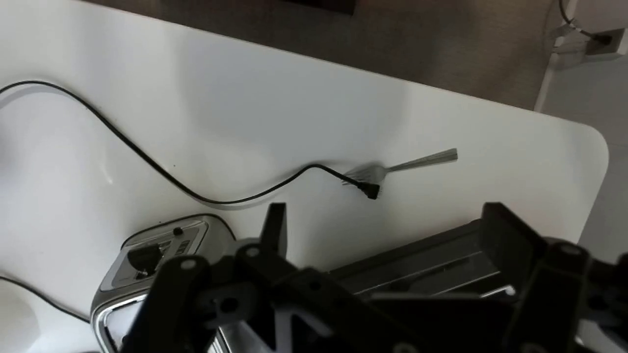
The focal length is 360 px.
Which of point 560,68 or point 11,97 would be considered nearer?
point 11,97

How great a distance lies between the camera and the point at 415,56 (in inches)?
54.49

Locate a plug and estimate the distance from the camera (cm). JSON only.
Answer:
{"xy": [371, 190], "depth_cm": 59.1}

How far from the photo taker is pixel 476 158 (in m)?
0.62

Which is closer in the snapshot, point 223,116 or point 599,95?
point 223,116

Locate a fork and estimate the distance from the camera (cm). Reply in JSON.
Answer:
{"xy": [402, 165], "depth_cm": 60.9}

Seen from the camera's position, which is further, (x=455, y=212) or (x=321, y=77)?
(x=455, y=212)

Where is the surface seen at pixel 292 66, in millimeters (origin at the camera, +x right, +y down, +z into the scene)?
(-36, -171, 549)

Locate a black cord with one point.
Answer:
[225,202]

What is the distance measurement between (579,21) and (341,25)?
88.0 centimetres

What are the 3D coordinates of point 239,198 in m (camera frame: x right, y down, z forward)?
(-0.125, 0.032, 0.587)

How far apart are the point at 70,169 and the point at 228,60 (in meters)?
0.29

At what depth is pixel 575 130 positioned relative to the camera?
2.068ft

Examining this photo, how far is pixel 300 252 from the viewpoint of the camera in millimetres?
623

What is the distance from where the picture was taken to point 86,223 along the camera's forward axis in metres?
0.57

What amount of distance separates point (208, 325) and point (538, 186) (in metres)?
0.69

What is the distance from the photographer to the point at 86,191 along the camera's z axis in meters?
0.56

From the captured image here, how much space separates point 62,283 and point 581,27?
5.657 feet

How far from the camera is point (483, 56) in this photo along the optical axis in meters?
1.41

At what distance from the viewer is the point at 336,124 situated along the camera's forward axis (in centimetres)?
57.8
